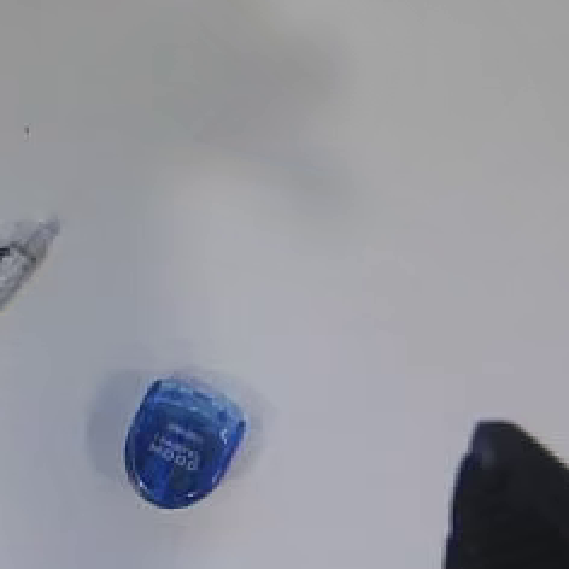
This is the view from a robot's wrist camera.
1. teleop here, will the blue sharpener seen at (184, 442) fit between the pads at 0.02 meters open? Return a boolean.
false
